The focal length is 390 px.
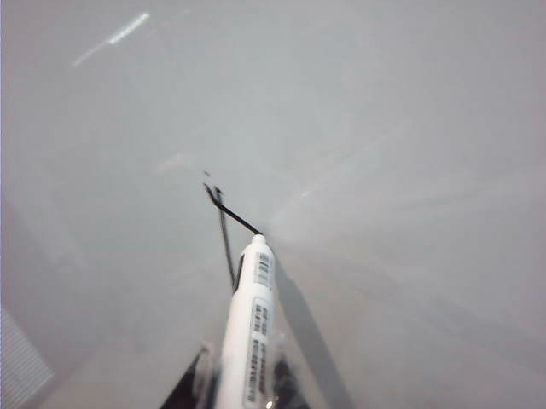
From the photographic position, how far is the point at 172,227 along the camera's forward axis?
227 millimetres

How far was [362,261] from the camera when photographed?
0.181m

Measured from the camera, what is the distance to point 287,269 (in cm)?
20.3

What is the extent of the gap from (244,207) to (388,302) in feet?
0.276

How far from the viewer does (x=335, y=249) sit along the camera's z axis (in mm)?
185

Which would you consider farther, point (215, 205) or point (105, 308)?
point (105, 308)

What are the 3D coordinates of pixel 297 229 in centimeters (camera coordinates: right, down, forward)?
(1.0, 1.3, 19.1)

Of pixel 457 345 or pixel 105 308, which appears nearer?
pixel 457 345

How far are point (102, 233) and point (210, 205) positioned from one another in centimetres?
9.4

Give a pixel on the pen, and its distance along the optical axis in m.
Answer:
[253,315], 0.121 m

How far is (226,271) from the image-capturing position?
224mm

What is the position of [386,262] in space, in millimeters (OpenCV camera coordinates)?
(50, 27, 177)

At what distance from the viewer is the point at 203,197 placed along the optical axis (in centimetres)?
20.8

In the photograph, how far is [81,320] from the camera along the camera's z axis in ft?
0.971

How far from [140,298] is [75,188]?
8.4 centimetres

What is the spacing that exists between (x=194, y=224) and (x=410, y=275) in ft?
0.384

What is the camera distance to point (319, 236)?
0.611 ft

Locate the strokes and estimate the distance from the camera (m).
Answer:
(224, 223), 0.209 m

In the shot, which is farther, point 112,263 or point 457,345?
point 112,263
